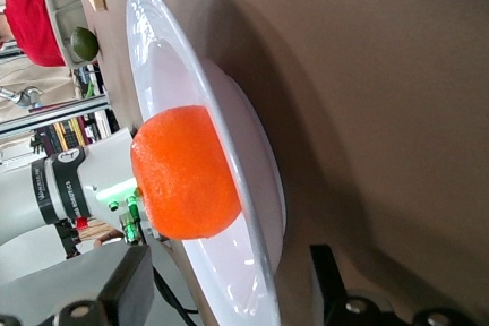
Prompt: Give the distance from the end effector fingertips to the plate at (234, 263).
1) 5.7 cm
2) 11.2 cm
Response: 2) 11.2 cm

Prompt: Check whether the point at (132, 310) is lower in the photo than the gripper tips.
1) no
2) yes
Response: 2) yes

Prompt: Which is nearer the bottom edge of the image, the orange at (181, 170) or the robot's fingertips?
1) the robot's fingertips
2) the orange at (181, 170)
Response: 1) the robot's fingertips

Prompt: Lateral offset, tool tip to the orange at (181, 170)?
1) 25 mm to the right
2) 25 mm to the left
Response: 2) 25 mm to the left

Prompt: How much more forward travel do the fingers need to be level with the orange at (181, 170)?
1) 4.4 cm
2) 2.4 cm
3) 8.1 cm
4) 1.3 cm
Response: 1) 4.4 cm

